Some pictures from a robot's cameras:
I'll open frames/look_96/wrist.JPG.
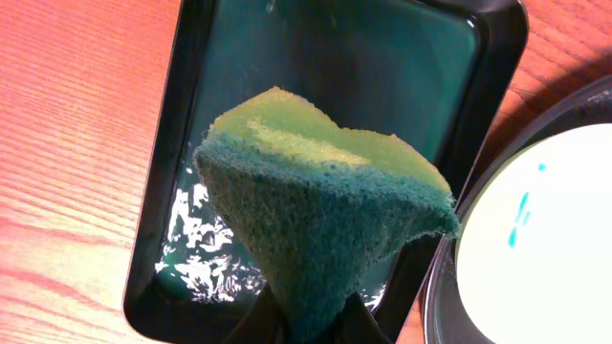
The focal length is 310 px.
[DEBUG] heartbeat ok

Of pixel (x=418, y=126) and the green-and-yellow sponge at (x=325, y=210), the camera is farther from pixel (x=418, y=126).
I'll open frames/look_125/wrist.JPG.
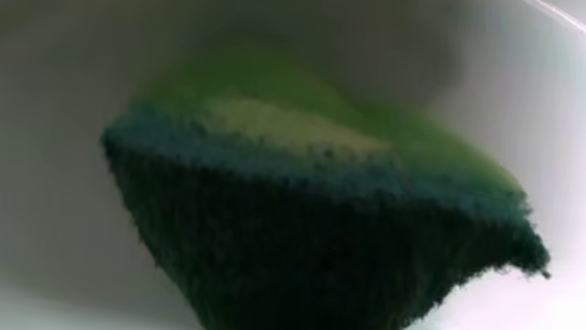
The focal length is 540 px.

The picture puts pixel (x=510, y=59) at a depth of 10 cm.
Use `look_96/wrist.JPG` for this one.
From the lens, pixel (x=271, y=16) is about 20 cm away.
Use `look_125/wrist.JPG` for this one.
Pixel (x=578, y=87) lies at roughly 10 cm from the camera.
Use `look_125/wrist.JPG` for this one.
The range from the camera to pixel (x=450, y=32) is 9 cm.
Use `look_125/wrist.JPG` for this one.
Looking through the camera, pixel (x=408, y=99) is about 10 cm away.
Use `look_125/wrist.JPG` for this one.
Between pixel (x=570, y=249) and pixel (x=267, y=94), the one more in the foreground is pixel (x=267, y=94).
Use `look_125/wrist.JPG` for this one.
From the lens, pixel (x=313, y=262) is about 7 cm away.
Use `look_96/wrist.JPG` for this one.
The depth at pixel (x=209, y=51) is 20 cm.
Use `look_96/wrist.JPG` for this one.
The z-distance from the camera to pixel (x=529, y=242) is 24 cm.
